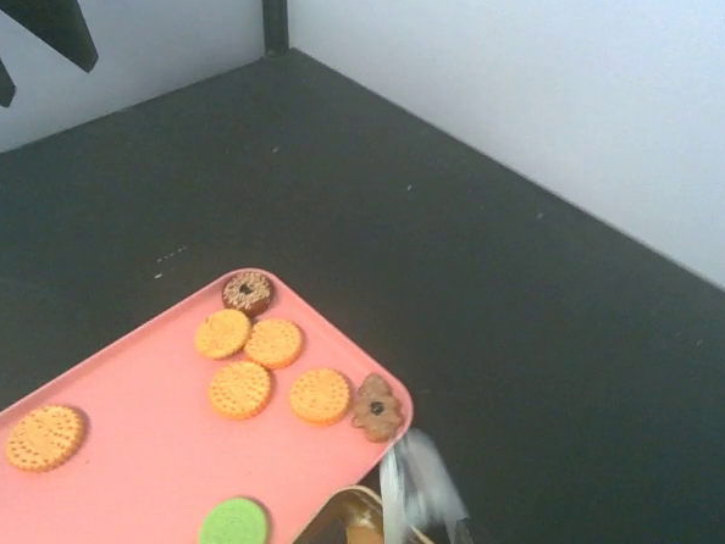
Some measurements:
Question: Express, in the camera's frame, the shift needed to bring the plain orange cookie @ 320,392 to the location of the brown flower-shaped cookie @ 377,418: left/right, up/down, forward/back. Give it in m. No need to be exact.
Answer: 0.05m right, 0.02m down, 0.01m back.

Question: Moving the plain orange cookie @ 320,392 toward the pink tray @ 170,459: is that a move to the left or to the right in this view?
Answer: Left.

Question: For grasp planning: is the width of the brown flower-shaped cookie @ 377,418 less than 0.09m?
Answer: Yep.

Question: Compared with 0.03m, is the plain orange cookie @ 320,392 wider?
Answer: Yep.

